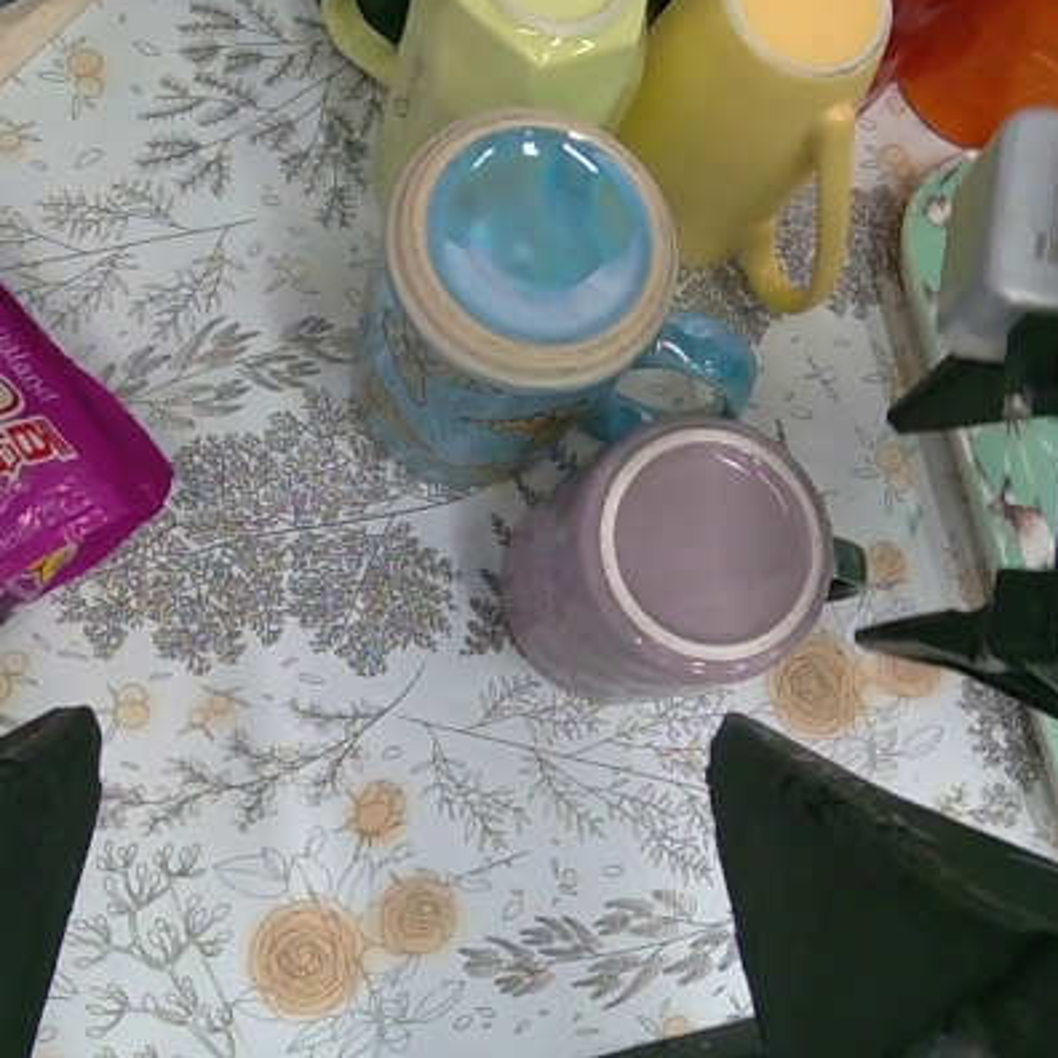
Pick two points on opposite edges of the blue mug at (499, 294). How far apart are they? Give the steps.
Actual size ≈ 9.5 cm
Edges: (363, 331), (675, 247)
Size in the image = √((675 − 363)² + (331 − 247)²) = 323 px
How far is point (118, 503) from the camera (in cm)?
32.3
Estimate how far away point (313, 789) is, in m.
0.368
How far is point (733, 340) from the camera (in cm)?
31.6
